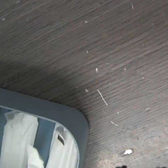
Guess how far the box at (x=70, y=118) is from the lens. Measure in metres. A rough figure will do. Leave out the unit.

0.19

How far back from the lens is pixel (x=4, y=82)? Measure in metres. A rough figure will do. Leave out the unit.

0.23

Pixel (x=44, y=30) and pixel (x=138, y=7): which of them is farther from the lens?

pixel (x=44, y=30)

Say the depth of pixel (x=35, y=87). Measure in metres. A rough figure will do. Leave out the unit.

0.22

